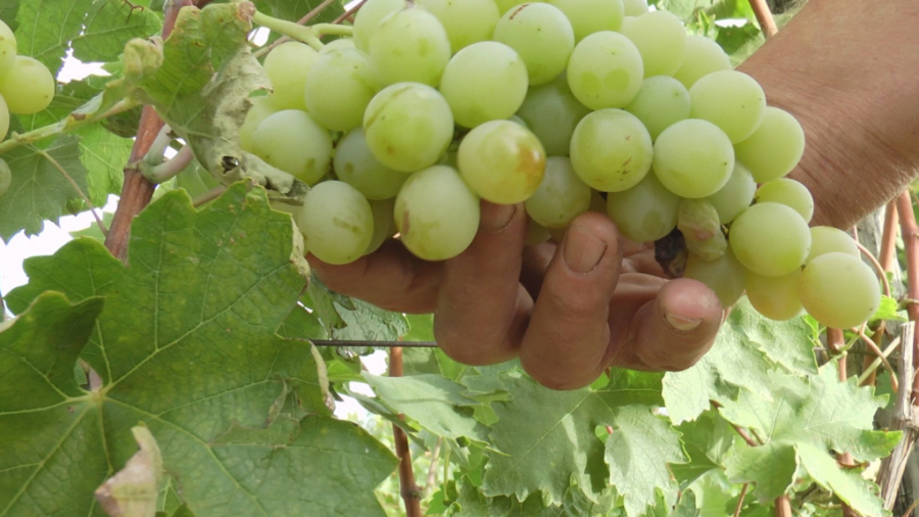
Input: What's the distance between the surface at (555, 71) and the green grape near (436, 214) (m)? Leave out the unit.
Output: 0.047
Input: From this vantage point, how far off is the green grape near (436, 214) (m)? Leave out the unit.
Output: 0.270
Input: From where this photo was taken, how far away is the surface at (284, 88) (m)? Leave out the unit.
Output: 0.295
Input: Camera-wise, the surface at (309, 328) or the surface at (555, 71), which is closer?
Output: surface at (555, 71)
